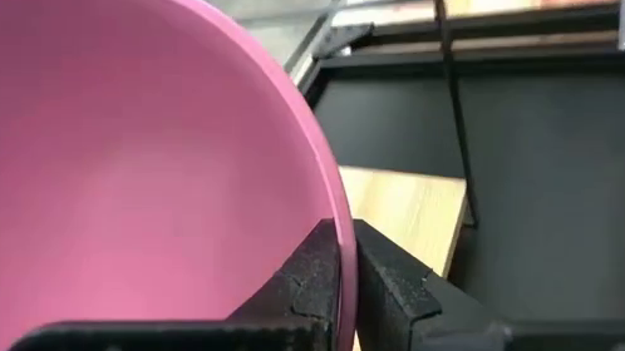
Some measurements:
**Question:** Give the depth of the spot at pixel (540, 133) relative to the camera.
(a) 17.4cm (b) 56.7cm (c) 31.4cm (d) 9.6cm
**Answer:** c

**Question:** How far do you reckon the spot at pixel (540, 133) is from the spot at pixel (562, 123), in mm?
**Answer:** 18mm

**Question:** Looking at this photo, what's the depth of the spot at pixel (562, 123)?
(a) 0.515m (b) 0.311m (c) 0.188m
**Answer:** b

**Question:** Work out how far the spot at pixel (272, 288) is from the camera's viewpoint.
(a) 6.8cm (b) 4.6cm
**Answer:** a

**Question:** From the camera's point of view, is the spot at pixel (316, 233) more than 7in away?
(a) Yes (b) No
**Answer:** b

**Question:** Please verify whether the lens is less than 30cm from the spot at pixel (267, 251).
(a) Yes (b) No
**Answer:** a

